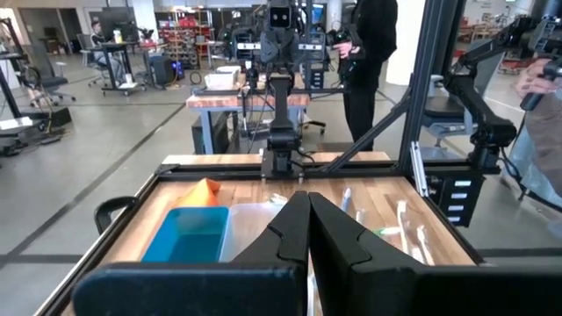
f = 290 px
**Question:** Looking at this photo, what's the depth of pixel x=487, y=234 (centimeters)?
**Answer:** Its depth is about 187.8 cm.

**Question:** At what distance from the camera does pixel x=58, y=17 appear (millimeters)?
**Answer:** Roughly 4872 mm from the viewpoint.

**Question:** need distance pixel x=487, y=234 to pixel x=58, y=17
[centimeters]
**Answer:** Straight line: 673.3 cm.

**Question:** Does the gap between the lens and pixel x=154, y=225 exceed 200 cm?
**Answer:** No.

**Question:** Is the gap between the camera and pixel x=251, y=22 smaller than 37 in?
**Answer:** Yes.

